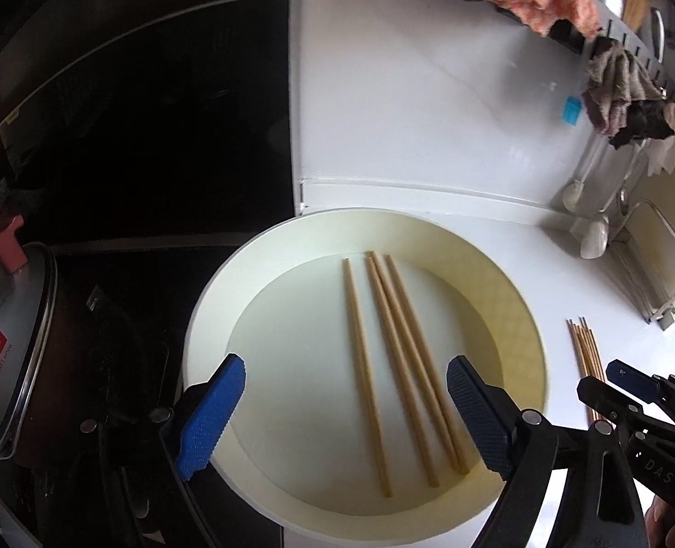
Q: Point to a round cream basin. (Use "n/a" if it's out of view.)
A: 523,314
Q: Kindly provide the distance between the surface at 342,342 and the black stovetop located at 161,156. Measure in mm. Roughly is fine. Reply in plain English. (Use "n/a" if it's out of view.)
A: Best guess: 282 mm.
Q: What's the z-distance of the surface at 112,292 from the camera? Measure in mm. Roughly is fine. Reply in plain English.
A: Somewhere near 291 mm.
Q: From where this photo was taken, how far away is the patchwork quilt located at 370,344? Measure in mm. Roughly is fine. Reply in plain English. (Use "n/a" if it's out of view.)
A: n/a
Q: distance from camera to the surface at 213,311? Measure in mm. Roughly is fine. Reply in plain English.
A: That's 216 mm.
